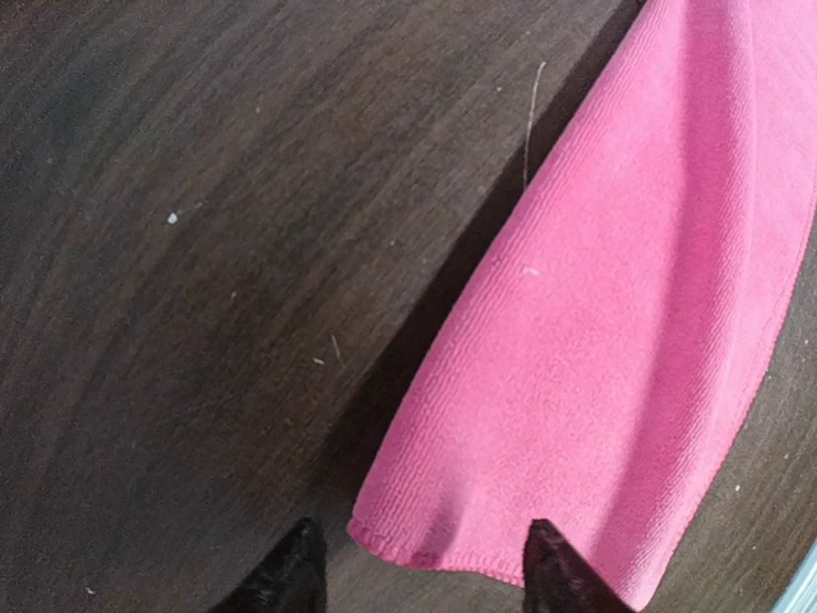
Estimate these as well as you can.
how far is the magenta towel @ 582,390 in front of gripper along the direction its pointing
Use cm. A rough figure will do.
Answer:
4 cm.
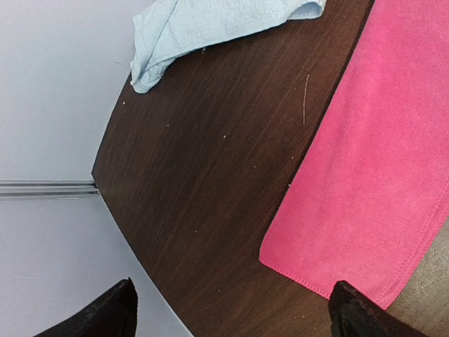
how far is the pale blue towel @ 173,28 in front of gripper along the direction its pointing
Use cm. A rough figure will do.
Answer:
29 cm.
